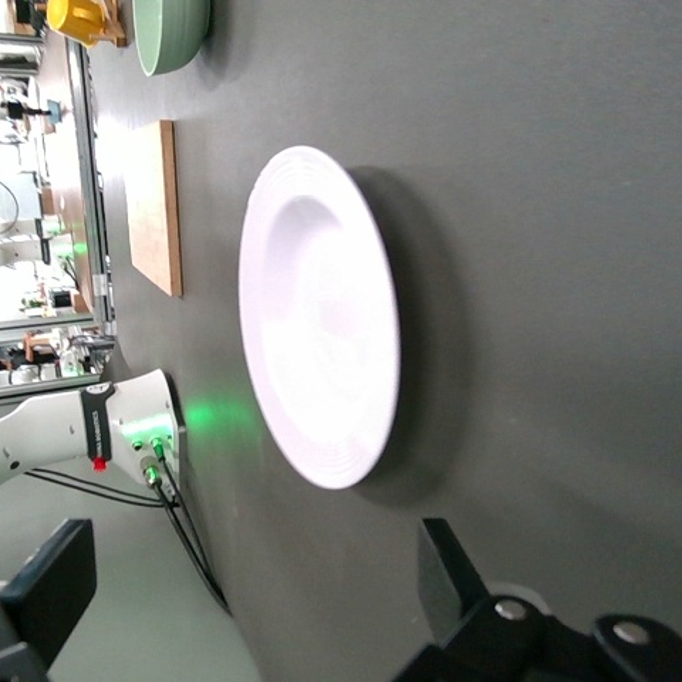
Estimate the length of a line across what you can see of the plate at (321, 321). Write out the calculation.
Real span ≈ 20.8 cm
Opposite edges: (302, 147), (336, 489)
Span in the image = √((336 - 302)² + (489 - 147)²) = 344 px
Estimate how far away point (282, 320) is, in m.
0.425
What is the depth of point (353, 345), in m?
0.346
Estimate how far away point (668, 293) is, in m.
0.180
